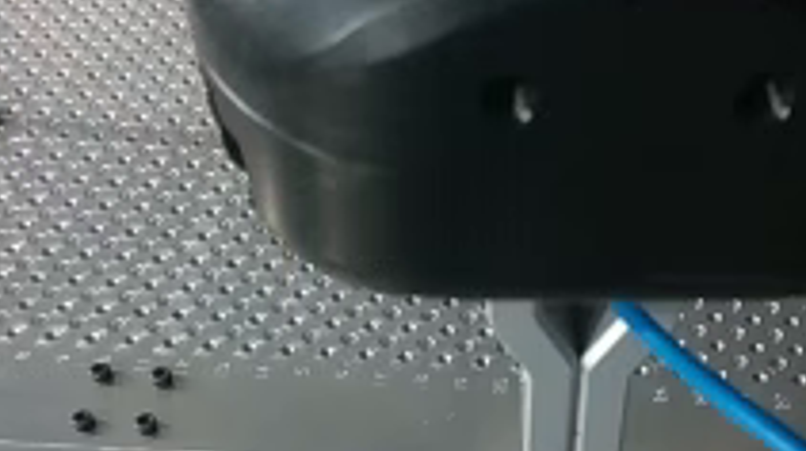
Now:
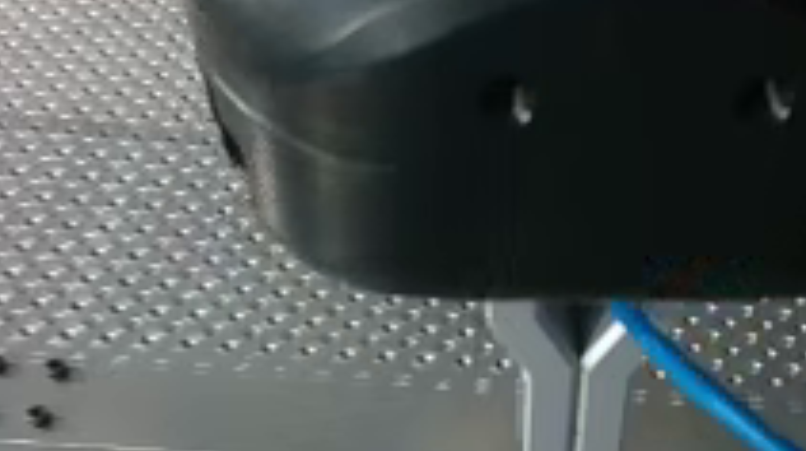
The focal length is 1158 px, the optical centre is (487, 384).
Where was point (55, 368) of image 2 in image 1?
[160, 376]
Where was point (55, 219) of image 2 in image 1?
[154, 229]
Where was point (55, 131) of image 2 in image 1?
[150, 142]
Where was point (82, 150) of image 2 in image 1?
[177, 161]
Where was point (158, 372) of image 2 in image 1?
[260, 379]
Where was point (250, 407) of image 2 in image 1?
[351, 413]
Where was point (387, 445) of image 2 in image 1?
out of view
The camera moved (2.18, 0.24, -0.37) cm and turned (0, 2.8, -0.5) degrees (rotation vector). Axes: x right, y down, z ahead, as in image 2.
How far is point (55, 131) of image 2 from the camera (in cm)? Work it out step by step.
In image 1: (150, 142)
Lens distortion: small
Without the rotation = (150, 142) rotated by (0, -2.8, 0.5) degrees = (90, 135)
Disparity in x = 90 - 55 = 35 px
Pixels from centre = 90 - 487 = -397 px
Depth = (focal length × move right - pixels from centre × move ahead) / disparity = (1158 × 2.18 - (-397) × (-0.37)) / 35 = (2524.44 - 146.89) / 35 = 2377.55 / 35 = 67.9 cm
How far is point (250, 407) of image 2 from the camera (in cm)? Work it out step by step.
In image 1: (351, 413)
Lens distortion: small
Without the rotation = (351, 413) rotated by (0, -2.8, 0.5) degrees = (293, 412)
Disparity in x = 293 - 250 = 43 px
Pixels from centre = 293 - 487 = -194 px
Depth = (focal length × move right - pixels from centre × move ahead) / disparity = (1158 × 2.18 - (-194) × (-0.37)) / 43 = (2524.44 - 71.78) / 43 = 2452.66 / 43 = 57.0 cm
